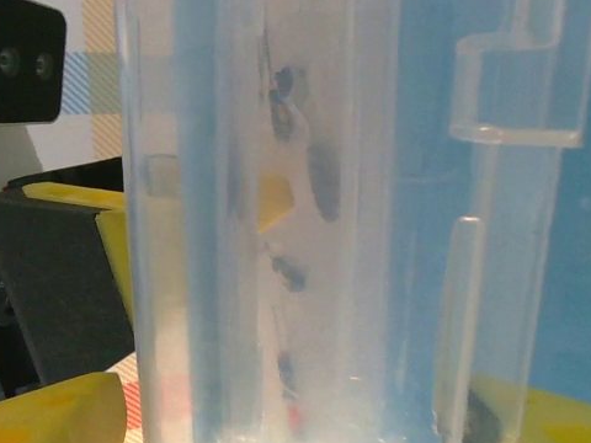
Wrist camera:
Which is the more distant of pixel (101, 70) and pixel (32, 55)? Return JSON.

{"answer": "pixel (101, 70)"}

What distance is pixel (75, 309) from the camera at? Measure in m. Return JSON.

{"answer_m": 0.119}

Depth-wise, how much farther is pixel (27, 30) than pixel (578, 435)? Measure in m. Return JSON.

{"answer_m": 0.091}

